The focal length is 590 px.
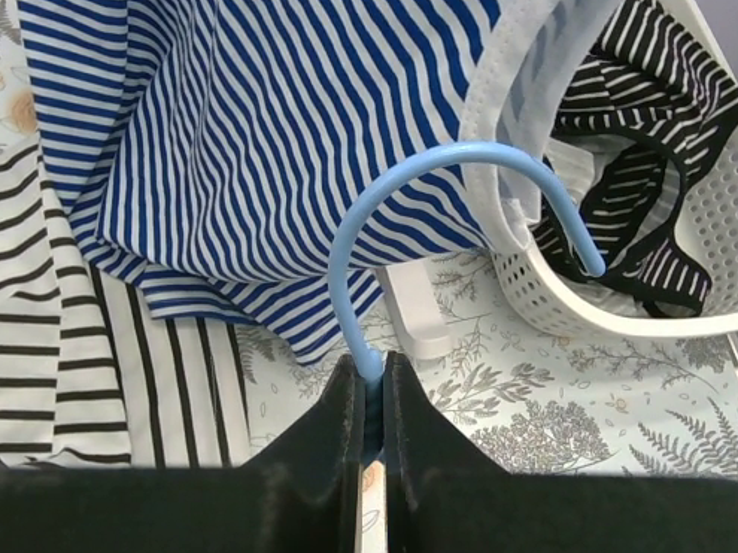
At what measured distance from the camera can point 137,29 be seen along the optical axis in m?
0.349

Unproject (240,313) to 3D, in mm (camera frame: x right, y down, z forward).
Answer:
(-82, 24, 377)

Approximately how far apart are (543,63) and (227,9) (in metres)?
0.162

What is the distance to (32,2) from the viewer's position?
0.326 metres

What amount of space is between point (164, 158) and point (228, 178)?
3.04 inches

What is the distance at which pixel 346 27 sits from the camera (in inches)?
8.55

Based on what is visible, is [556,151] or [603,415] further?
[603,415]

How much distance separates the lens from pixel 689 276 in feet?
1.429

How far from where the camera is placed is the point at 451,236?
0.222 metres

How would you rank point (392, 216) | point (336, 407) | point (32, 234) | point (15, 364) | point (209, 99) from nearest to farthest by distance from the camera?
point (336, 407) → point (392, 216) → point (209, 99) → point (15, 364) → point (32, 234)

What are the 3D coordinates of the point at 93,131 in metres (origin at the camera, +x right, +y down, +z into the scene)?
(-0.170, -0.089, 0.365)

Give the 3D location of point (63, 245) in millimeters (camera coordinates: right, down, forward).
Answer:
(-180, -18, 348)

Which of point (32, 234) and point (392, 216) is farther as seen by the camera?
point (32, 234)

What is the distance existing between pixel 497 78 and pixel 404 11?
0.151ft

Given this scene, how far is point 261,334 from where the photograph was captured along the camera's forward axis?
15.26 inches

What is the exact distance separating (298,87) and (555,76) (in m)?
0.115

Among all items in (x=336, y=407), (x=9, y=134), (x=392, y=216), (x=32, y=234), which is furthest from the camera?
(x=9, y=134)

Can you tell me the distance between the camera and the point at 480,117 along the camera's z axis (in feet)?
0.579

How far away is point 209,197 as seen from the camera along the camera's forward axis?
315mm

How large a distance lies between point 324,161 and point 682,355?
0.362 metres

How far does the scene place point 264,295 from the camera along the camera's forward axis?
1.167 ft

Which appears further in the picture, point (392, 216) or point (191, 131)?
point (191, 131)

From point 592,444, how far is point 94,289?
0.352 meters
